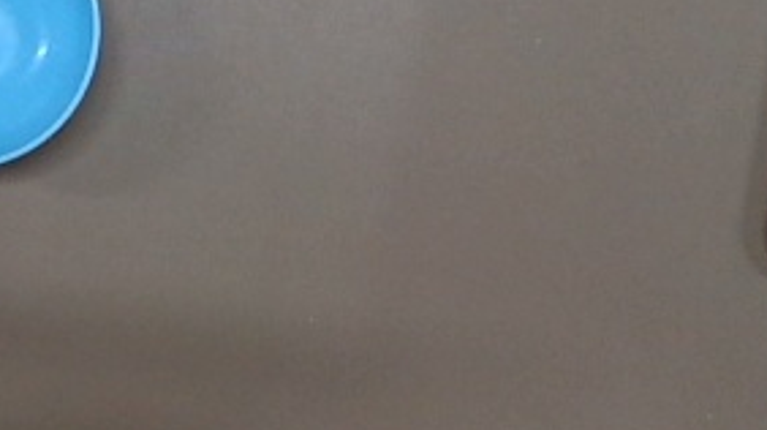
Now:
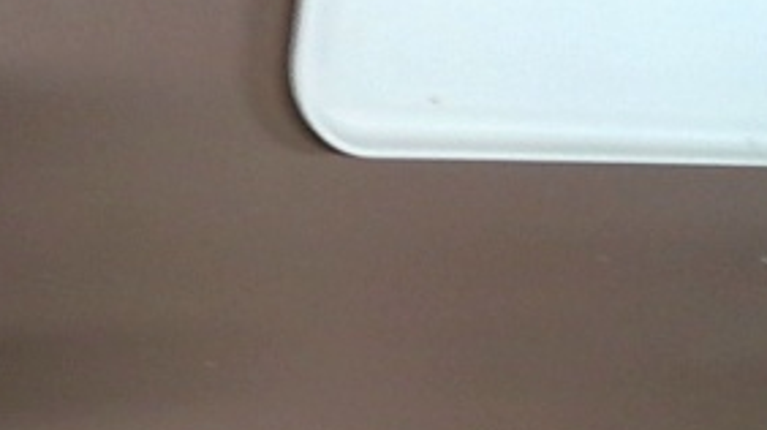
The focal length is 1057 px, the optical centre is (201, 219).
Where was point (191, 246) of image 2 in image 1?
[704, 336]
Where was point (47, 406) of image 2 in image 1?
[605, 428]
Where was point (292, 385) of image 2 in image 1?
out of view
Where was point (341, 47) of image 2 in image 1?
out of view
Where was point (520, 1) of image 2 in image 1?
out of view
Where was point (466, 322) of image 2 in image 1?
out of view
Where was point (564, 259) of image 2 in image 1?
out of view
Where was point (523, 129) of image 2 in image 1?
out of view
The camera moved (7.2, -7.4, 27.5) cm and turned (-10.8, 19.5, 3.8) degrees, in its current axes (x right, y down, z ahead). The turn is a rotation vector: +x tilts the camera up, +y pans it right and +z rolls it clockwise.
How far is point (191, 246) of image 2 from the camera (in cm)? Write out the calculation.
Same point in image 1: (704, 336)
Lens distortion: small
Corrected for the turn = (704, 336) rotated by (10.8, -19.5, -3.8) degrees = (310, 114)
Parallax in y = 114 − 246 = -132 px
Pixels from centre = 114 − 219 = -105 px
Depth = (focal length × move down − pixels from centre × move ahead) / parallax = (1057 × (-7.4) − (-105) × 27.5) / (-132) = (-7821.8 − (-2887.5)) / (-132) = -4934.3 / (-132) = 37.4 cm
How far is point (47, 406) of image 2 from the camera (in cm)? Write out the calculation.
Same point in image 1: (605, 428)
Lens distortion: small
Corrected for the turn = (605, 428) rotated by (10.8, -19.5, -3.8) degrees = (228, 204)
Parallax in y = 204 − 406 = -202 px
Pixels from centre = 204 − 219 = -15 px
Depth = (focal length × move down − pixels from centre × move ahead) / parallax = (1057 × (-7.4) − (-15) × 27.5) / (-202) = (-7821.8 − (-412.5)) / (-202) = -7409.3 / (-202) = 36.7 cm
